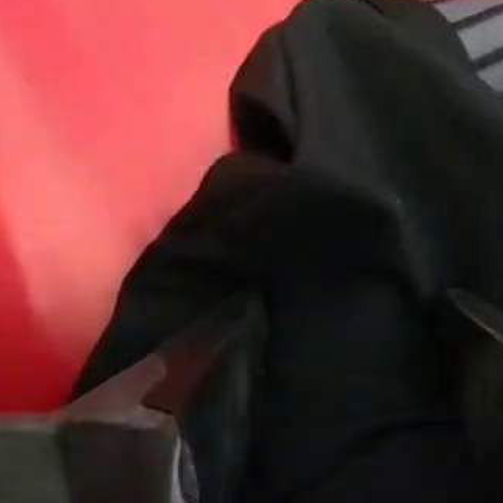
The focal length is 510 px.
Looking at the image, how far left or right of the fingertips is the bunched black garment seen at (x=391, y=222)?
Something like 0.3 inches right.
